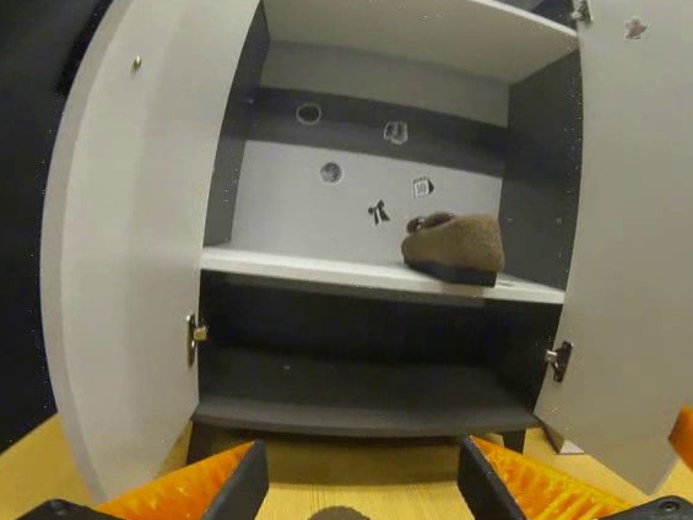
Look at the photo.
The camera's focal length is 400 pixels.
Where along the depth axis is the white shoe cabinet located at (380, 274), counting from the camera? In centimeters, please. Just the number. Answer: 41.4
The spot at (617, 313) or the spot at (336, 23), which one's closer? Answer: spot at (617, 313)
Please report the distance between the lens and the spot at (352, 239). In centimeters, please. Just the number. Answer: 70.7
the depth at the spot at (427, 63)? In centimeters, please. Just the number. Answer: 64.4
